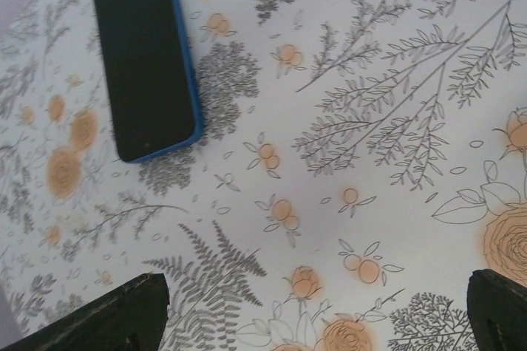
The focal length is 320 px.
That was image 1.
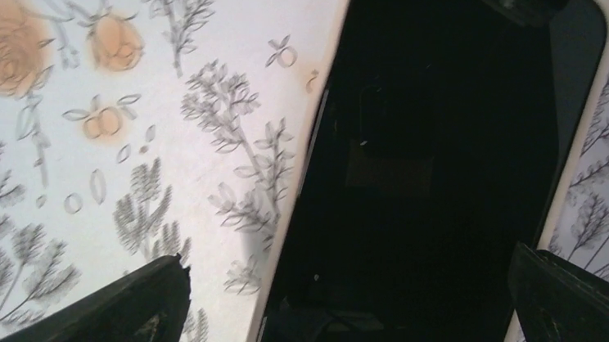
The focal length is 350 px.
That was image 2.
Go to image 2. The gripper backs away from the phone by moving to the left.
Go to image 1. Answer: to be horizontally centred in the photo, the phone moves right.
